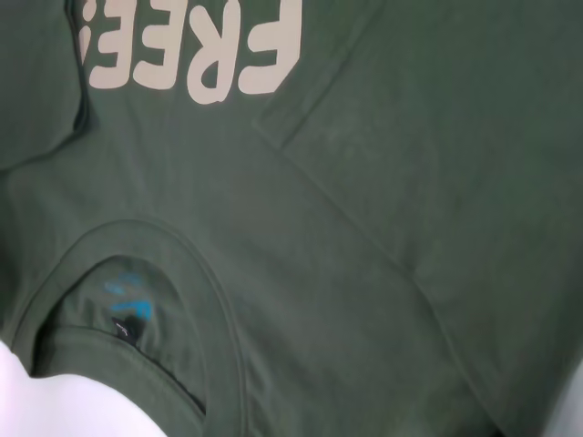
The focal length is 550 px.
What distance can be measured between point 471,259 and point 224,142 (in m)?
0.131

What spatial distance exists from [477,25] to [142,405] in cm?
23.8

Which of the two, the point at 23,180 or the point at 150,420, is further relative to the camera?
the point at 23,180

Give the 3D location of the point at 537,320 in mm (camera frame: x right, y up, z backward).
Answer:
(79, -33, -183)

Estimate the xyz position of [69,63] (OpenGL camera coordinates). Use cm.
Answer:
(-14.0, 9.7, -34.4)

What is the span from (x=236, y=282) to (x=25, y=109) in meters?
0.213

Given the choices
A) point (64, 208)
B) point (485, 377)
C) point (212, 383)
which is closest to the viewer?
point (485, 377)

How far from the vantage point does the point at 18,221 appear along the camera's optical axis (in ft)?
1.194

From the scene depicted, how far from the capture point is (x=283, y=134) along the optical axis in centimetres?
24.8

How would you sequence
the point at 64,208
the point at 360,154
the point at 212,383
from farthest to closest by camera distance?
1. the point at 64,208
2. the point at 212,383
3. the point at 360,154

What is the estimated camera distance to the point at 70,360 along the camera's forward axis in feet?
1.069

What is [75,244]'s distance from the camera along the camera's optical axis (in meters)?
0.328

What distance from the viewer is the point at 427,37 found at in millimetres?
211

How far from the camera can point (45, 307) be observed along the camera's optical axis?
1.102ft

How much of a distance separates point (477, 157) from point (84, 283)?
0.231m

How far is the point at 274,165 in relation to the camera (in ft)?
0.819

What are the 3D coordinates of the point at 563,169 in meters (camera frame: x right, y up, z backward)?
(0.086, 0.016, -0.180)

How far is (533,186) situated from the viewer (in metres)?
0.185

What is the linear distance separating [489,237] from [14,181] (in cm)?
31.2

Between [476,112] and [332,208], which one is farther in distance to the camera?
[332,208]

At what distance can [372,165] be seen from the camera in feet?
0.726

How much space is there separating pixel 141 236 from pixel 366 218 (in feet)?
0.440
